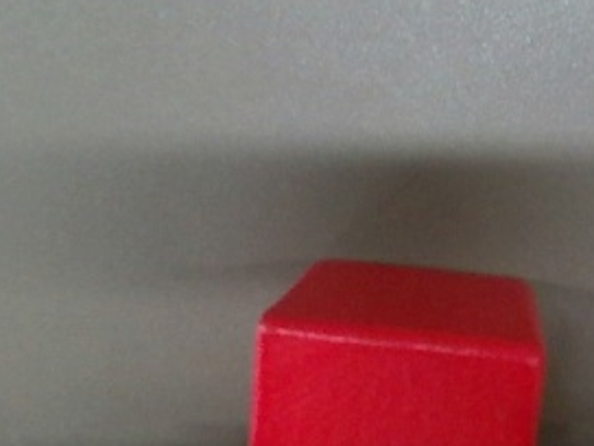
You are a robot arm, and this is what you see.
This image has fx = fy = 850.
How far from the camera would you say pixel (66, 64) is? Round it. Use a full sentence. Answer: In this image, the depth of pixel (66, 64) is roughly 20 centimetres.
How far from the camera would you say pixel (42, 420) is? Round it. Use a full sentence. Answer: In this image, the depth of pixel (42, 420) is roughly 21 centimetres.
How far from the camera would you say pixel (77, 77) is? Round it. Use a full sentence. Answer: In this image, the depth of pixel (77, 77) is roughly 20 centimetres.
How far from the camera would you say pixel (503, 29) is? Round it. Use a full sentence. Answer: In this image, the depth of pixel (503, 29) is roughly 17 centimetres.
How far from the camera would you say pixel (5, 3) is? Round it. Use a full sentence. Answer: In this image, the depth of pixel (5, 3) is roughly 20 centimetres.
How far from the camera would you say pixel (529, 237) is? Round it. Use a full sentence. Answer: In this image, the depth of pixel (529, 237) is roughly 18 centimetres.
